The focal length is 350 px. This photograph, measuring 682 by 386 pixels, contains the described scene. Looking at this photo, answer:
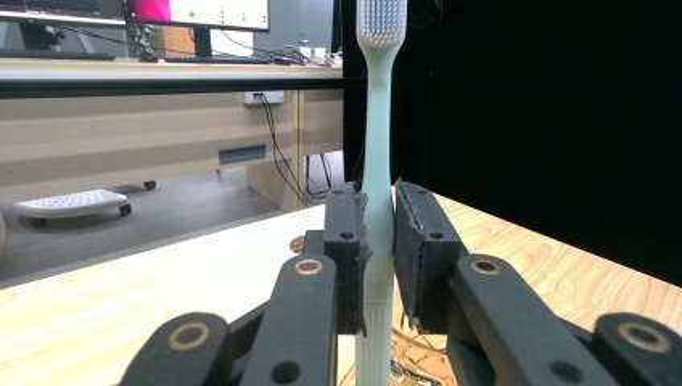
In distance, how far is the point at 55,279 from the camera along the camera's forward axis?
0.316m

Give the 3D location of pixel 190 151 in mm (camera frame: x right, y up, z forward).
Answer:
(-606, 166, 1401)

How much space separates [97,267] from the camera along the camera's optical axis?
13.17 inches

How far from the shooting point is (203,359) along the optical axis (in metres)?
0.051

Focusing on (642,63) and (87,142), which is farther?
(87,142)

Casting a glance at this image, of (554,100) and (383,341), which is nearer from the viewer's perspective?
(383,341)

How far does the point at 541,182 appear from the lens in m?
1.076

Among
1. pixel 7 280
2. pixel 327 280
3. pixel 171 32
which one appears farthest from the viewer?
pixel 171 32

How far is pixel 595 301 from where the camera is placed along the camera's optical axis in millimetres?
314

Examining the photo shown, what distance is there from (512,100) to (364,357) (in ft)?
3.908

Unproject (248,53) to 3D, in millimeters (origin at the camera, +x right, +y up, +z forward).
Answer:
(-481, 723, 1805)

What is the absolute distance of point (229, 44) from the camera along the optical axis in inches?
68.60

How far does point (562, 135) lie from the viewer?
1.004m

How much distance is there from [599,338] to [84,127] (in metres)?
1.452

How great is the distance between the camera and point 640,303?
31.5cm

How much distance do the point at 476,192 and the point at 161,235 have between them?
138.9 centimetres

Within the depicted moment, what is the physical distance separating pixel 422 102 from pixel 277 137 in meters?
0.659
